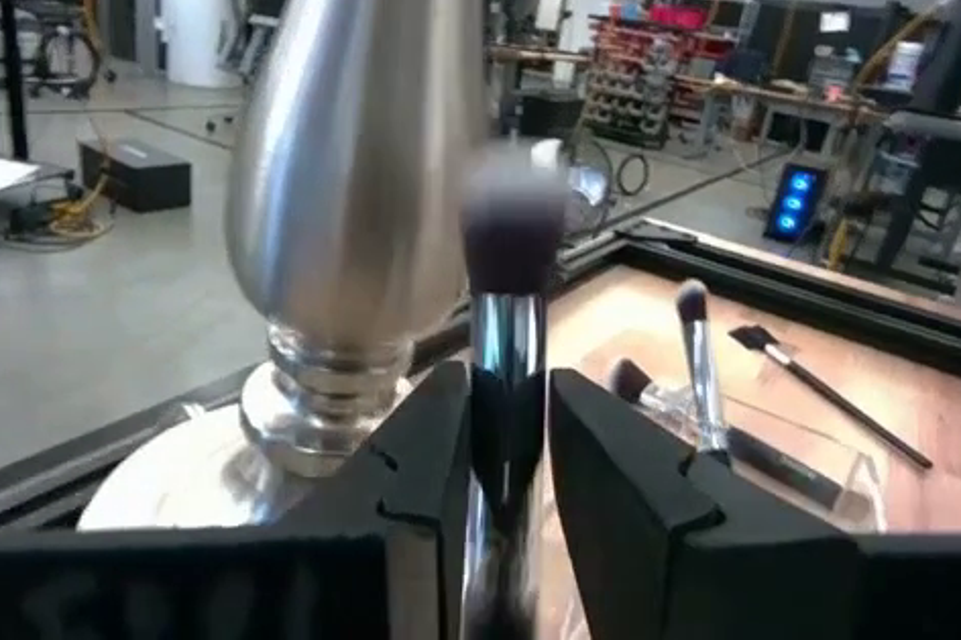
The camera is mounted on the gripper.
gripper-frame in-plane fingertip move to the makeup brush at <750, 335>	right: 8 inches, down: 5 inches
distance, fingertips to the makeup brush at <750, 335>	16 inches
